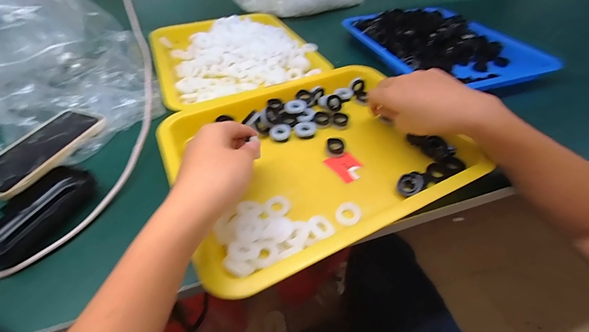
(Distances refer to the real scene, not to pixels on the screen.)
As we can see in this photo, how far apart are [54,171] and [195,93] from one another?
8.33 inches

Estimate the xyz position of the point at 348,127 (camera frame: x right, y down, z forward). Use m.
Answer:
(0.074, -0.053, 0.383)

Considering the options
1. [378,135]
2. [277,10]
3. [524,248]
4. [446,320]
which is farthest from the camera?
[524,248]

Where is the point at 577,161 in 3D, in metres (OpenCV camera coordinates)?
(0.285, -0.004, 0.281)

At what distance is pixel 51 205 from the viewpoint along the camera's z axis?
29.3 cm

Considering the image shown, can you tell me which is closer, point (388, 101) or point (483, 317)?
point (388, 101)

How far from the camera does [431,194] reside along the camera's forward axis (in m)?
0.275

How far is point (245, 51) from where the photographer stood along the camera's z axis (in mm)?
508

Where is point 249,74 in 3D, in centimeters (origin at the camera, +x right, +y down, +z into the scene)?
(-7.6, -15.6, 47.6)

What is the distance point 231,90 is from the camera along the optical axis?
45.1 centimetres

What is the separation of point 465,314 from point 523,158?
814mm

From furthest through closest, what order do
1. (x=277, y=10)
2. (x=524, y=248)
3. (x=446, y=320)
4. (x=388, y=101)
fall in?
1. (x=524, y=248)
2. (x=277, y=10)
3. (x=446, y=320)
4. (x=388, y=101)

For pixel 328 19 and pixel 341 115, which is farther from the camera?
pixel 328 19

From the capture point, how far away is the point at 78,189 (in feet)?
1.028

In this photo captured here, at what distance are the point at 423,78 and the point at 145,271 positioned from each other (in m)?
0.311

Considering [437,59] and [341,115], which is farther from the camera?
[437,59]

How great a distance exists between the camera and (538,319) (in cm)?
80.5

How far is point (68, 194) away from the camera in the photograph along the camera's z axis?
0.305 m

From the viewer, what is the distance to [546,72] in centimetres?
43.9

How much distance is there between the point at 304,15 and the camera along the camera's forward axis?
67.6 cm

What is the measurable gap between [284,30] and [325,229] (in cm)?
43.2

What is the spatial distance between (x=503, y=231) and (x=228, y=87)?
0.843 meters

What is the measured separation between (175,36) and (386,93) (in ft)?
1.550
